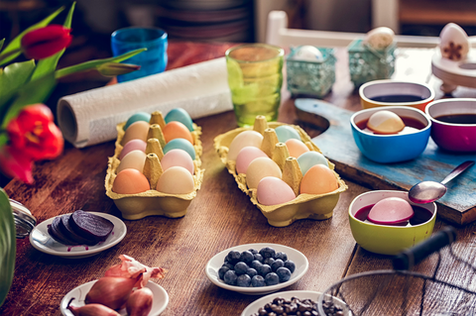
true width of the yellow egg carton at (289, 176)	10.1 cm
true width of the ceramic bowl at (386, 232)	9.0 cm
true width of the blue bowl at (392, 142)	9.6 cm
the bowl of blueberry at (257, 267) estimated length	10.8 cm
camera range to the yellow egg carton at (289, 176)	95.2 cm
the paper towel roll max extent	26.7 cm
